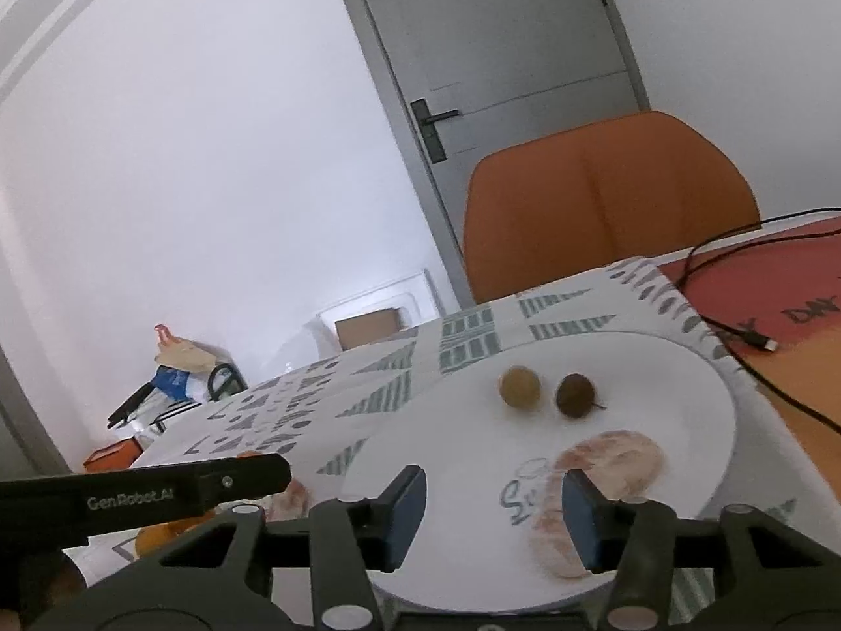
**What's the brown fruit at (x=519, y=388)'s width? A rough figure will do.**
Measured across, the brown fruit at (x=519, y=388) comes to 0.03 metres.

**What's the distance to the brown fruit at (x=519, y=388) from the camera position? A rough figure will do.**
Along the camera's viewing axis, the brown fruit at (x=519, y=388) is 0.30 metres out.

